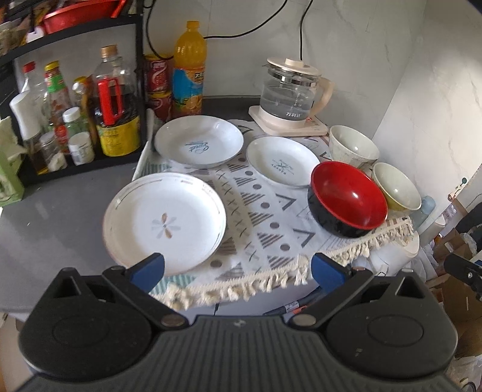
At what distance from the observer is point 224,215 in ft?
1.169

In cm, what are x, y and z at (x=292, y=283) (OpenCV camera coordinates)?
(9.1, 14.0, 35.7)

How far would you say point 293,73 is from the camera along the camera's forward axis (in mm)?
477

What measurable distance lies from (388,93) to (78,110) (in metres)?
1.249

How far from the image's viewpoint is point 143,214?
14.27 inches

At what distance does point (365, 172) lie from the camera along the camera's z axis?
554mm

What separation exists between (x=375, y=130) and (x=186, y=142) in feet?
3.472

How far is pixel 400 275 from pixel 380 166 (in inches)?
19.64

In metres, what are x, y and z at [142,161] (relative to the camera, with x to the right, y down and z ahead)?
(-0.195, -0.079, 0.419)

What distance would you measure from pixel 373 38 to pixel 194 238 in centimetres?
95.3

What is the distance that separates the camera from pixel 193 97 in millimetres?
518

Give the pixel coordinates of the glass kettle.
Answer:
[291, 93]

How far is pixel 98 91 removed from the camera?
1.073ft

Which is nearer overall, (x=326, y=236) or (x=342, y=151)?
(x=326, y=236)

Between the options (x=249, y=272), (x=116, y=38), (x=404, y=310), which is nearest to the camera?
(x=404, y=310)

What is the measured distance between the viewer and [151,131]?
45.5cm

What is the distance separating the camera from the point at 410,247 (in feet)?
2.418

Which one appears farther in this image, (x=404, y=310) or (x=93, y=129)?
(x=93, y=129)

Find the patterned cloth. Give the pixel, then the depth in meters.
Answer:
(265, 217), 0.408 meters
